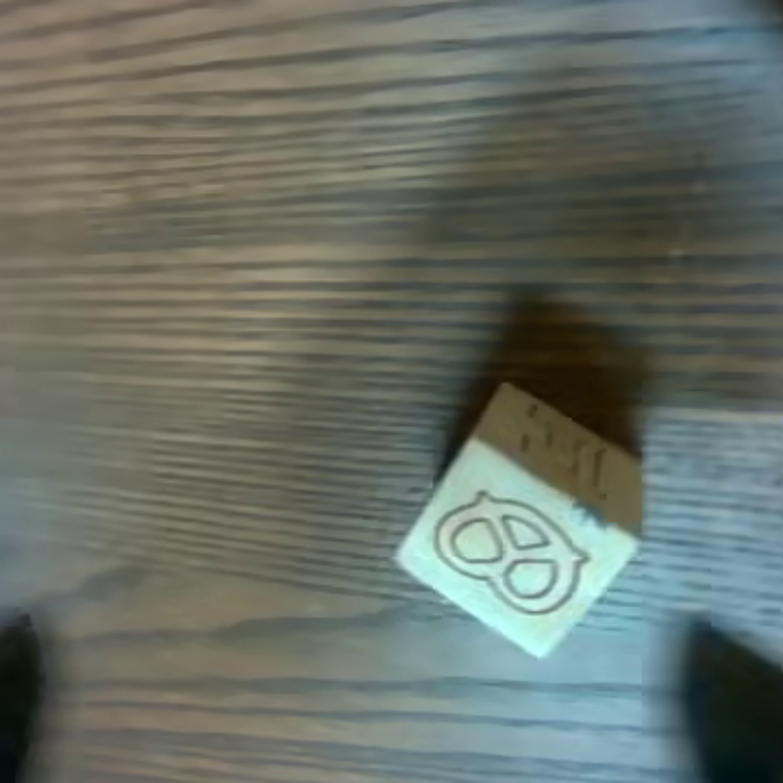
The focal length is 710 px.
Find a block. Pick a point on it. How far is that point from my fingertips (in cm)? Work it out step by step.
Where the fingertips would meet: pixel (355, 647), depth ≈ 9.5 cm
Block: pixel (520, 544), depth ≈ 11.1 cm
Forward = object depth - fingertip depth = 11.1 - 9.5 = 1.6 cm
Right of the fingertips ≈ 2.6 cm
Down from the fingertips ≈ -1.0 cm
Total distance = √(forward² + right² + down²) = √(1.6² + 2.6² + (-1.0)²) = 3.2 cm
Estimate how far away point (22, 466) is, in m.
0.190
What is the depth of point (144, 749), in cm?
21.0
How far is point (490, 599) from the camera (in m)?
0.115
